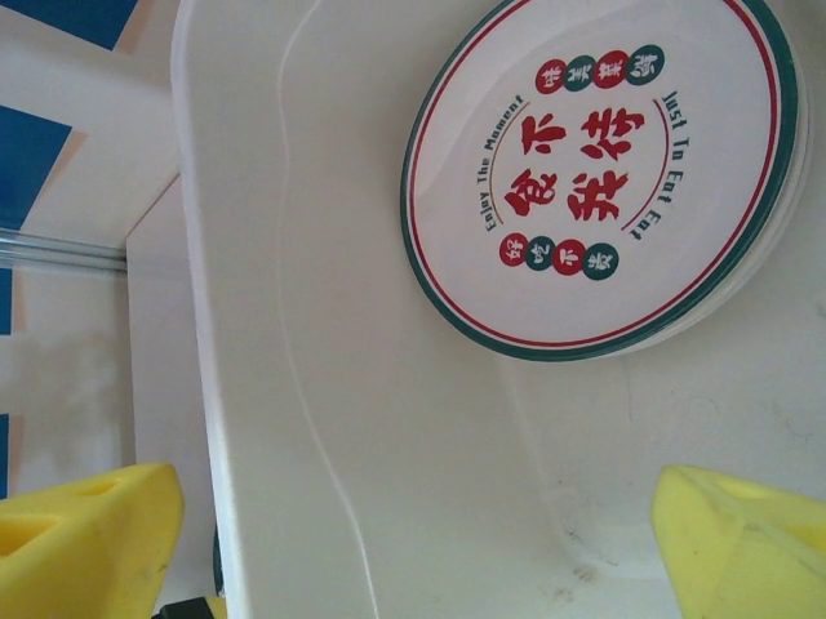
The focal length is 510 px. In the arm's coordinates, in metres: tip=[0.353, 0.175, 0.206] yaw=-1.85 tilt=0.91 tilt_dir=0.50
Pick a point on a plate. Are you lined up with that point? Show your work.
Plate: at (603, 148)
Going straight down, the gripper lands at: (693, 423)
Offset right in the image ≈ -0.017 m
Offset up in the image ≈ 0.122 m
Image right, in the arm's axes = (cos(yaw), sin(yaw)) = (cos(-1.85), sin(-1.85)) = (-0.276, -0.961)
Image up, in the arm's axes = (-sin(yaw), cos(yaw)) = (0.961, -0.276)
Move = offset right * image right + offset up * image up = -0.017 * (-0.276, -0.961) + 0.122 * (0.961, -0.276) = (0.122, -0.017) m
Goal = tip + move = (0.353, 0.175) + (0.122, -0.017) = (0.475, 0.158) m
Distance to move = sqrt(0.122^2 + (-0.017)^2) = 0.123 m
Lined up (within 0.02 m)? 0.123 >= 0.02, so no
